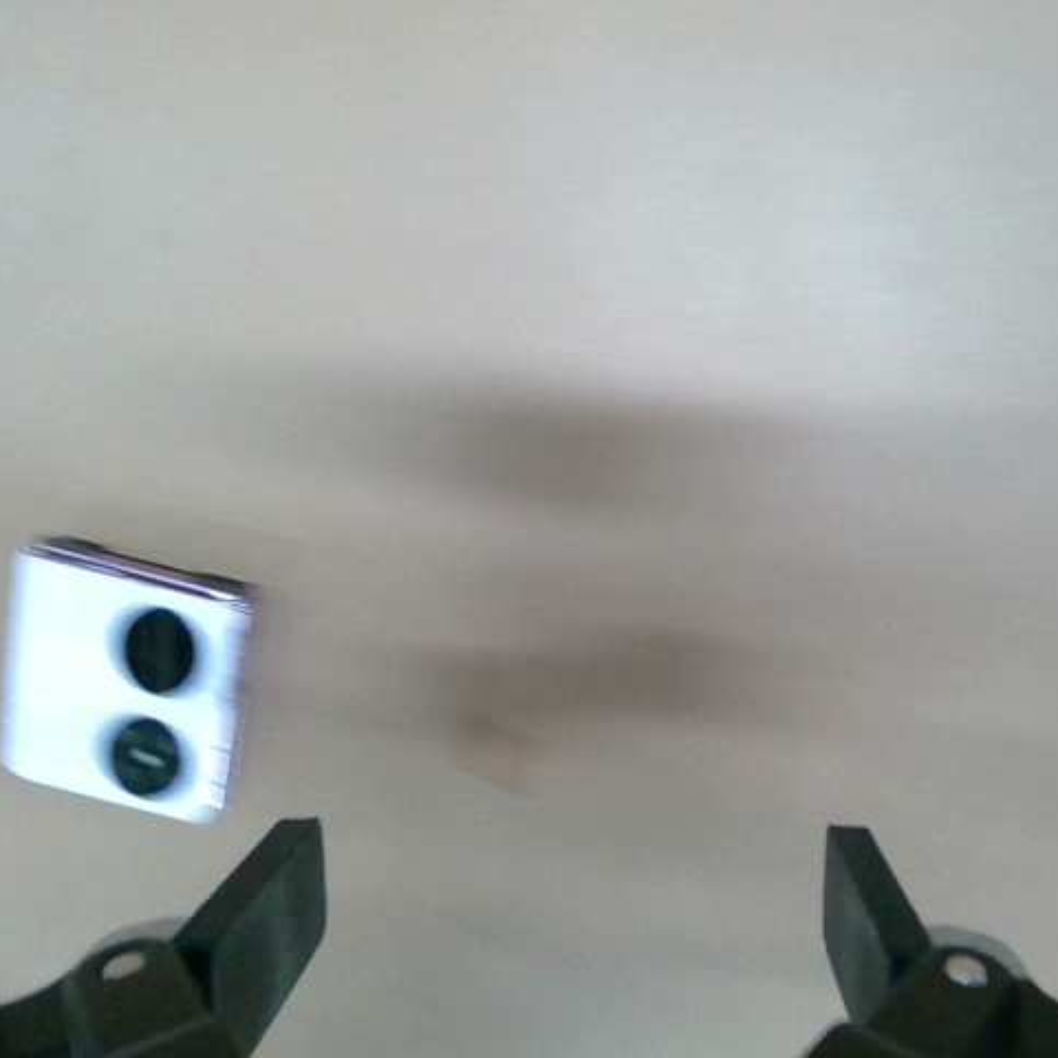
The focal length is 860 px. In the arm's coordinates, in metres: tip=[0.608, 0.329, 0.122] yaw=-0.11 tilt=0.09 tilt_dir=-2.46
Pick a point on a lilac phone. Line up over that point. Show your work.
Lilac phone: at (124, 713)
Where the gripper would land: (627, 637)
Gap right in the image ≈ -0.174 m
Gap up in the image ≈ -0.025 m
Image right, in the arm's axes = (cos(yaw), sin(yaw)) = (cos(-0.11), sin(-0.11)) = (0.994, -0.110)
Image up, in the arm's axes = (-sin(yaw), cos(yaw)) = (0.110, 0.994)
Move = gap right × image right + gap up × image up = -0.174 × (0.994, -0.110) + (-0.025) × (0.110, 0.994) = (-0.176, -0.006) m
New position = tip + move = (0.608, 0.329) + (-0.176, -0.006) = (0.432, 0.323) m
Length of the move = √((-0.176)² + (-0.006)²) = 0.176 m
Lined up before the move (within 0.02 m)? 0.176 ≥ 0.02, so no
